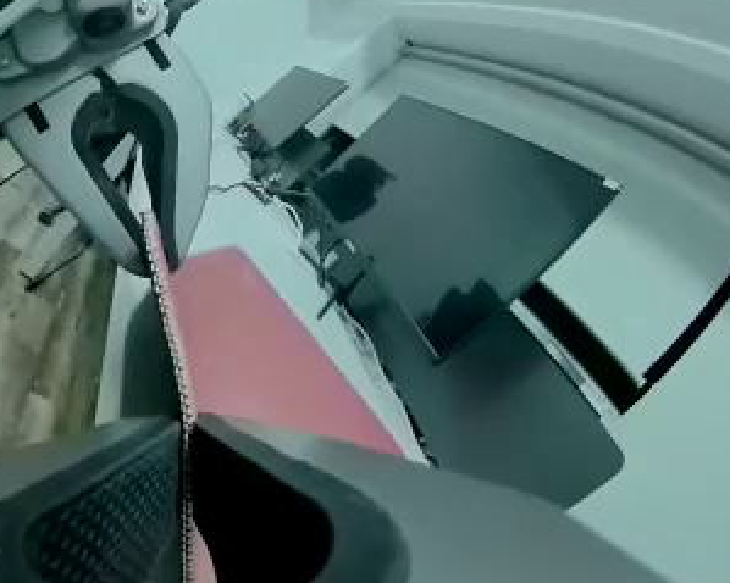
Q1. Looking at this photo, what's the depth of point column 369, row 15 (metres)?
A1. 1.869 metres

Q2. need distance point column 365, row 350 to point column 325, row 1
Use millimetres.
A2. 2533 millimetres

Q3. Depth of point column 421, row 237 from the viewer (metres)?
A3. 0.682 metres

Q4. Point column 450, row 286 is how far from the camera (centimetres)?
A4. 60.8 centimetres

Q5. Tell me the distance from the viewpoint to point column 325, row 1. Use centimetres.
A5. 218.4 centimetres

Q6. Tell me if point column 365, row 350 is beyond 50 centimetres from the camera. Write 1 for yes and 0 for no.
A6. 1

